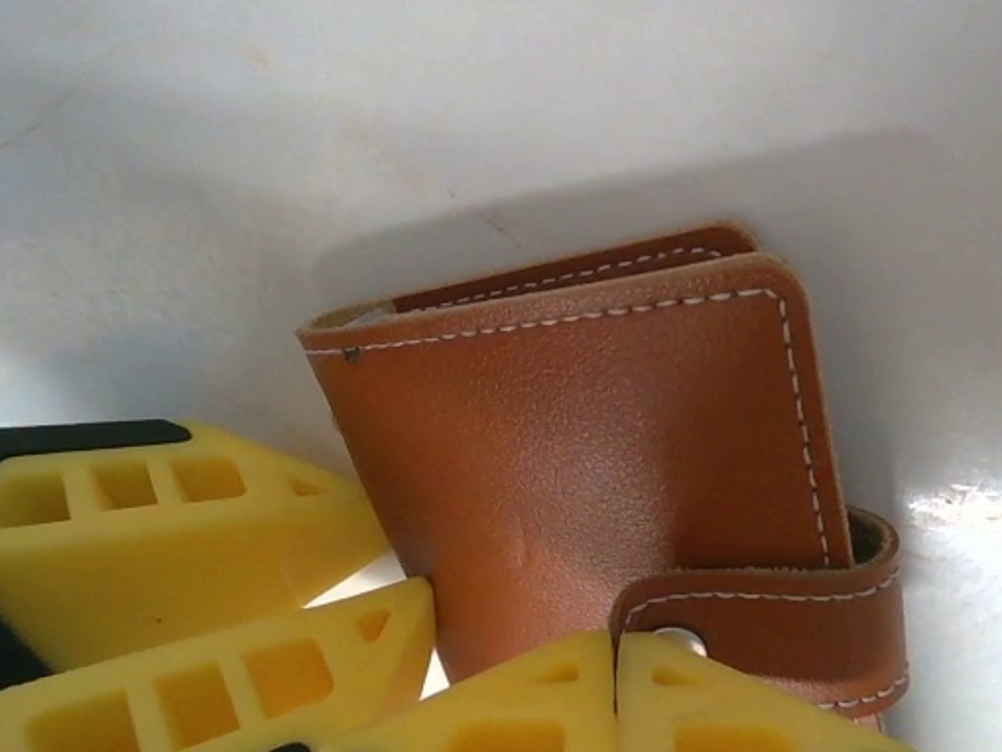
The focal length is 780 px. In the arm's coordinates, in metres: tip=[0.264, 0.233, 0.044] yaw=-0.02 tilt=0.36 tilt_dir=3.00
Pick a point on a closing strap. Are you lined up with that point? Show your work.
Closing strap: at (790, 601)
Going straight down, the gripper lands at: (634, 640)
Gap right in the picture: about 0.019 m
Gap up in the picture: about 0.008 m
Picture right, in the arm's axes = (cos(yaw), sin(yaw)) = (cos(-0.02), sin(-0.02)) = (1.000, -0.020)
Picture up, in the arm's axes = (-sin(yaw), cos(yaw)) = (0.020, 1.000)
Move = gap right * picture right + gap up * picture up = 0.019 * (1.000, -0.020) + 0.008 * (0.020, 1.000) = (0.019, 0.008) m
Target = tip + move = (0.264, 0.233) + (0.019, 0.008) = (0.283, 0.241) m
Distance to move = sqrt(0.019^2 + 0.008^2) = 0.021 m
Lined up (within 0.02 m)? 0.021 >= 0.02, so no
